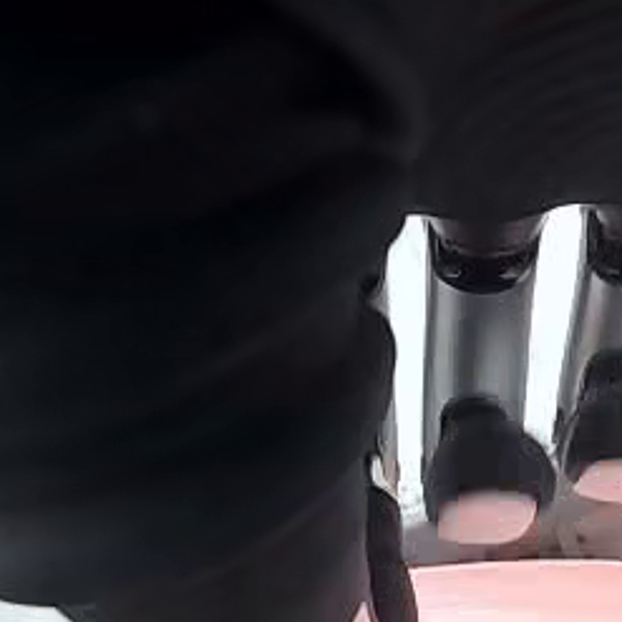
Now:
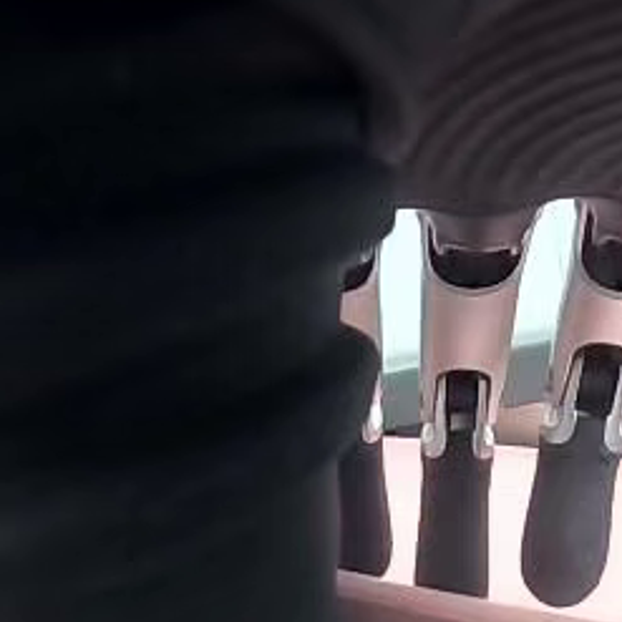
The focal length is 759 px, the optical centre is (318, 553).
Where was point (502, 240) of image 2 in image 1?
on the gripper
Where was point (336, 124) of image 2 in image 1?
on the gripper
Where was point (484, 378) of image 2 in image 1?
moved
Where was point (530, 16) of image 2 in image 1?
on the gripper
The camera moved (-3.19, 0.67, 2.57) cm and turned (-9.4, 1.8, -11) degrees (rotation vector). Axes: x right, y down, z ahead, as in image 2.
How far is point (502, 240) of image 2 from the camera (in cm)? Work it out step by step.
In image 1: it moves with the camera, so can't triangulate
Depth by eye ~ 10.2 cm
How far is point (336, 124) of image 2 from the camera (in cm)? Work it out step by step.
In image 1: it moves with the camera, so can't triangulate
Depth by eye ~ 4.8 cm
